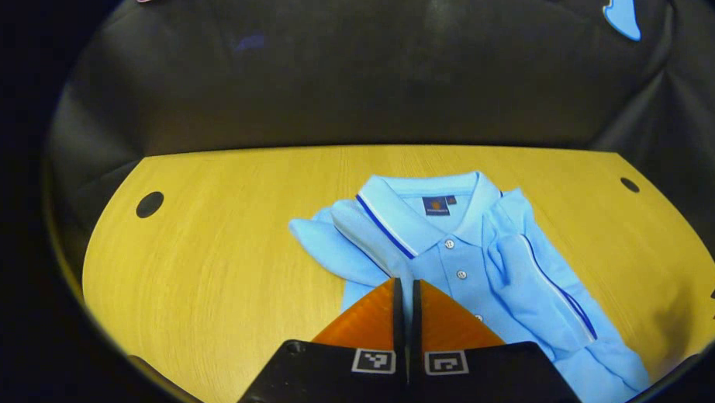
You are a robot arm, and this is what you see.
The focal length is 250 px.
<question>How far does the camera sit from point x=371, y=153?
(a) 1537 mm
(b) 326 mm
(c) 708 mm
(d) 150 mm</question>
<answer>(b)</answer>
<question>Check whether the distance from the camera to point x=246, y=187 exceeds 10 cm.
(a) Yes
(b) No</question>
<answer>(a)</answer>
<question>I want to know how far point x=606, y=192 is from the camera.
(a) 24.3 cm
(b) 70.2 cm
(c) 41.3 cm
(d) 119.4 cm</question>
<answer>(a)</answer>
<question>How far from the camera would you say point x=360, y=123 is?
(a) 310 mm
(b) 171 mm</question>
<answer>(a)</answer>
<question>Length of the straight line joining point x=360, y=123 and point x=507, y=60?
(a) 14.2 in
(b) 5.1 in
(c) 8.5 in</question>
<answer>(c)</answer>
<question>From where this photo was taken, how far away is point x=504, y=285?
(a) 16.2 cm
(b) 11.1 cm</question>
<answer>(a)</answer>
